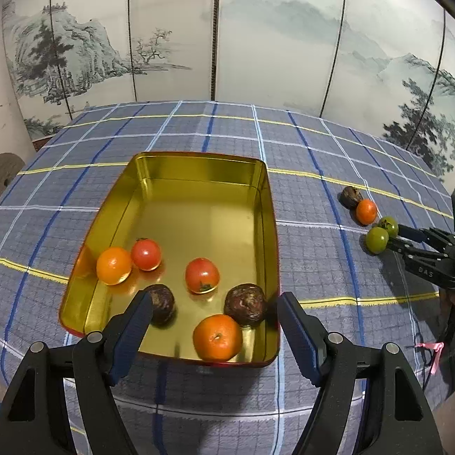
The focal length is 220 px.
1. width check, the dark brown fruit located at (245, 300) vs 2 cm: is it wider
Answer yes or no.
Yes.
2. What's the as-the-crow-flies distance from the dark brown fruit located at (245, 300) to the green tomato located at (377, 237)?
Roughly 19.8 cm.
